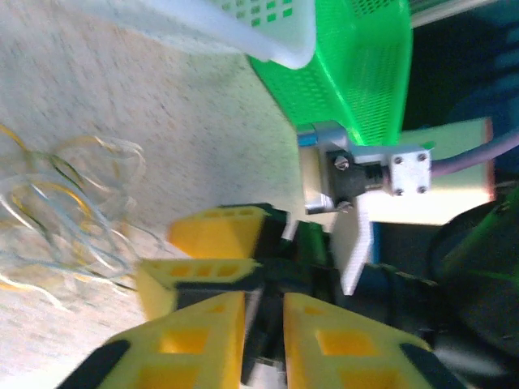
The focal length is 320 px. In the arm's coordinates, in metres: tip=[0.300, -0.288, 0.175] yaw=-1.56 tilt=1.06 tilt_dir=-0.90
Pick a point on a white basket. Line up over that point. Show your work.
White basket: at (209, 34)
Spot straight below the gripper: (46, 265)
Error right in the image ≈ 0.032 m
Error up in the image ≈ 0.126 m
Image right, in the arm's axes = (cos(yaw), sin(yaw)) = (cos(-1.56), sin(-1.56)) = (0.011, -1.000)
Image up, in the arm's axes = (-sin(yaw), cos(yaw)) = (1.000, 0.011)
Move = error right · image right + error up · image up = 0.032 · (0.011, -1.000) + 0.126 · (1.000, 0.011) = (0.126, -0.031) m
Goal = tip + move = (0.300, -0.288) + (0.126, -0.031) = (0.426, -0.319) m
Distance to move = √(0.126² + (-0.031)²) = 0.130 m
Lined up to begin with (within 0.02 m)? 0.130 ≥ 0.02, so no
